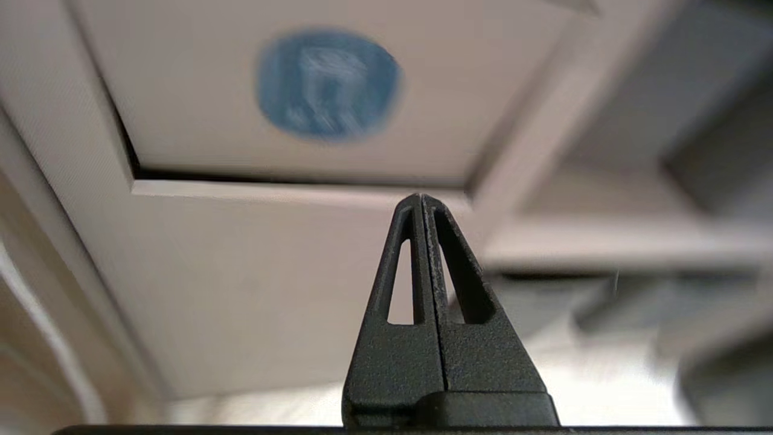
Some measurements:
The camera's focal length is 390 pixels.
The blue oval sticker measures 10 cm across.
